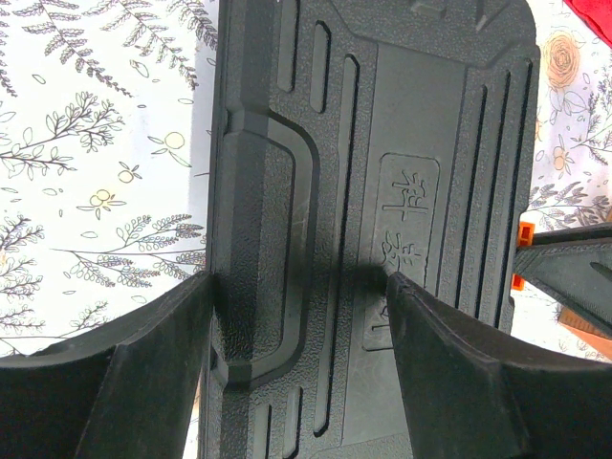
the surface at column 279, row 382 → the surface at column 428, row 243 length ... 3.1 inches
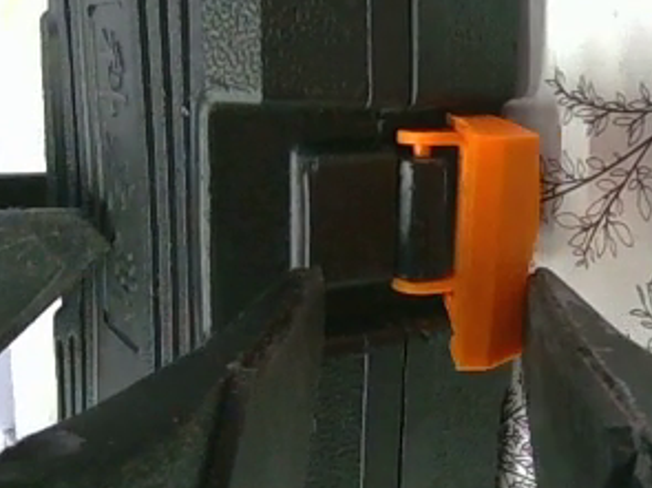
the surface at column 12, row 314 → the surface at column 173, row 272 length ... 2.3 inches
